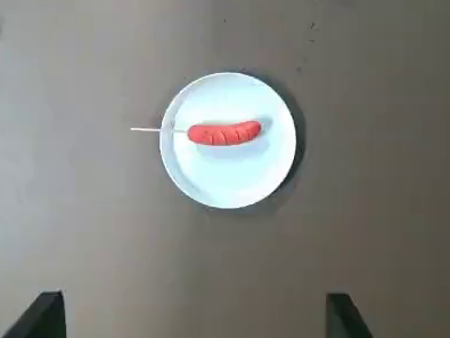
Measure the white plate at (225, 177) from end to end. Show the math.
True size ≈ 18.4 cm
Edges: (227, 73), (227, 208)
Size in the image = 208 - 73 = 135 px
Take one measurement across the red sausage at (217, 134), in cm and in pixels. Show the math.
True size ≈ 9.5 cm
Edges: (188, 137), (260, 132)
Size in the image = √((260 - 188)² + (137 - 132)²) = 72 px
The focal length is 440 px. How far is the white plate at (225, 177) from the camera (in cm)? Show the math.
Distance = focal length × true size / size in the image = 440 × 18.4 / 135 = 60.0 cm
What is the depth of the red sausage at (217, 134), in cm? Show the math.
Distance = focal length × true size / size in the image = 440 × 9.5 / 72 = 58.1 cm
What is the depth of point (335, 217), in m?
0.619
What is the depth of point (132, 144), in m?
0.621
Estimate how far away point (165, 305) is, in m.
0.641
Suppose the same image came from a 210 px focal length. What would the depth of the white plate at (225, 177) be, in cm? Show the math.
Distance = focal length × true size / size in the image = 210 × 18.4 / 135 = 28.6 cm
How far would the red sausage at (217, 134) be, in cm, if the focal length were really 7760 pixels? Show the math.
Distance = focal length × true size / size in the image = 7760 × 9.5 / 72 = 1023.9 cm
